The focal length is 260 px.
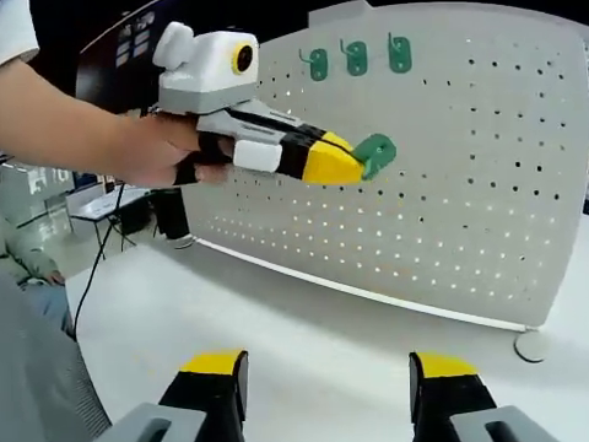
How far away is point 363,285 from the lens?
349 mm

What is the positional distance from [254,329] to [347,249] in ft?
0.538

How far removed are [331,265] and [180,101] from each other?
0.963 feet

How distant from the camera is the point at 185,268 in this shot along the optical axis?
0.484 meters

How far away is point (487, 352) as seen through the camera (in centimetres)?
20.5

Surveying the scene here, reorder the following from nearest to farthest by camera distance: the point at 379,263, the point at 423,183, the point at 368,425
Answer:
the point at 368,425 → the point at 423,183 → the point at 379,263

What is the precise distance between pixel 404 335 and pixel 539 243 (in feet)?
0.635

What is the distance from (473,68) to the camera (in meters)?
0.182

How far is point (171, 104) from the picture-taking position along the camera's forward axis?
17.1cm

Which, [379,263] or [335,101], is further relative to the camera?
[379,263]

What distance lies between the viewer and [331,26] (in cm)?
25.6

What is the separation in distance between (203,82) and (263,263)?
358 mm

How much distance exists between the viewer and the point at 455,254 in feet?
0.840

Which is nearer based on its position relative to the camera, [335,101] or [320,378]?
[320,378]

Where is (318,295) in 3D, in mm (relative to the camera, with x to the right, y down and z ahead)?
(34, 109, 369)

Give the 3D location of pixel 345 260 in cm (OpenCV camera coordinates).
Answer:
(7.1, 5.6, 35.5)

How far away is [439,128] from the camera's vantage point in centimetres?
22.8

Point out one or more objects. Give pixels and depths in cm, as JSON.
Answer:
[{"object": "green hook", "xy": [376, 152], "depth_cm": 17.4}, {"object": "long white table", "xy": [322, 337], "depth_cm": 28.7}, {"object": "white pegboard mounting plate", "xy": [457, 163], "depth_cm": 22.8}]
